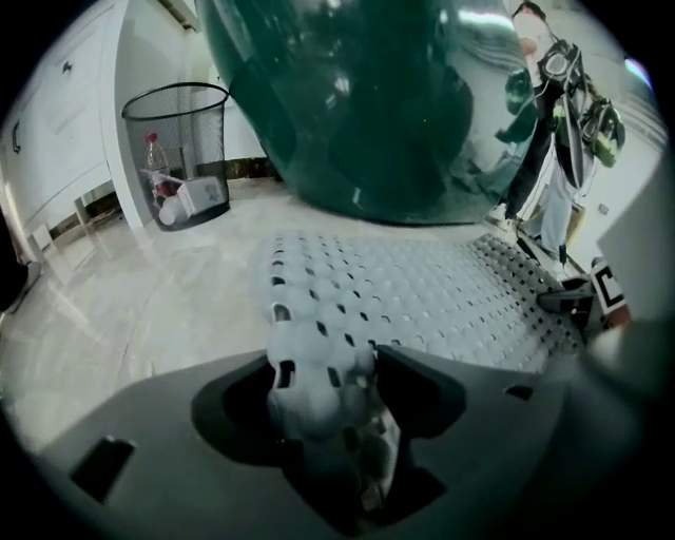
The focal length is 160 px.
- What's the depth of the spot at (480, 201) in this frame?
- ~0.358 metres
- Find out if the spot at (334, 191) is farther than 0.2 metres from the camera
True or false?
- true
- Please report the distance between the lens and the spot at (476, 269).
- ~0.214 metres
